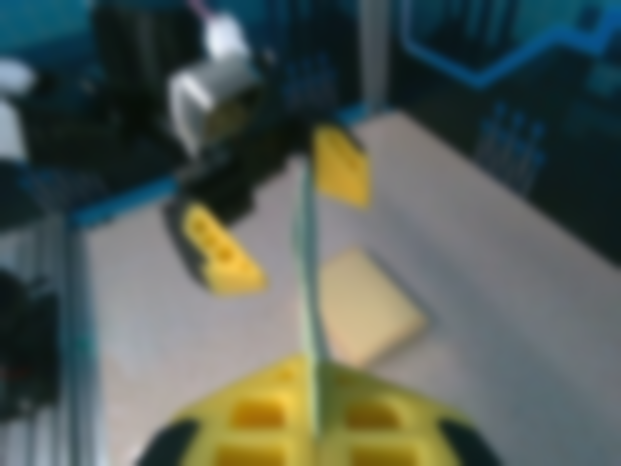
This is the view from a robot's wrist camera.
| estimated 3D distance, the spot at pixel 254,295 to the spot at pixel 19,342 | 12.3 inches |
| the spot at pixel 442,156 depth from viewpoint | 29.0 inches |
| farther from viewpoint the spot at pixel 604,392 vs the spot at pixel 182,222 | The spot at pixel 604,392 |
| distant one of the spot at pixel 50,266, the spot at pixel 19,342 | The spot at pixel 50,266 |
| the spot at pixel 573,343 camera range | 18.3 inches |
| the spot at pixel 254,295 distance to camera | 22.5 inches |
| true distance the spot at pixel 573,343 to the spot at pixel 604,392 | 2.4 inches |
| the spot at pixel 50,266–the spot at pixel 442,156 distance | 29.5 inches |
